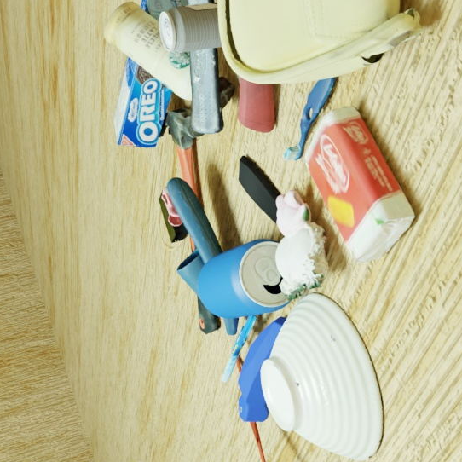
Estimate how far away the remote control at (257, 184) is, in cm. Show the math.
Edges: (242, 156), (275, 222)
True size across the view: about 8.2 cm
Size in pixels = sqrt((275 - 242)^2 + (222 - 156)^2) = 74 px
Focal length: about 780 px
Distance = focal length * true size / size in pixels = 780 * 8.2 / 74 = 86.4 cm
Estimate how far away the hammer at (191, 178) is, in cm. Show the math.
Edges: (177, 108), (204, 332)
True size across the view: about 31.6 cm
Size in pixels = sqrt((204 - 177)^2 + (332 - 108)^2) = 226 px
Distance = focal length * true size / size in pixels = 780 * 31.6 / 226 = 109.1 cm
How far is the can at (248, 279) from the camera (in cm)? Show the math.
Edges: (196, 292), (280, 275)
True size across the view: about 9.6 cm
Size in pixels = sqrt((280 - 196)^2 + (292 - 275)^2) = 86 px
Distance = focal length * true size / size in pixels = 780 * 9.6 / 86 = 87.1 cm
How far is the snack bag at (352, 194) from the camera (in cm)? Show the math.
Edges: (323, 117), (389, 250)
True size across the view: about 12.6 cm
Size in pixels = sqrt((389 - 323)^2 + (250 - 117)^2) = 148 px
Distance = focal length * true size / size in pixels = 780 * 12.6 / 148 = 66.4 cm
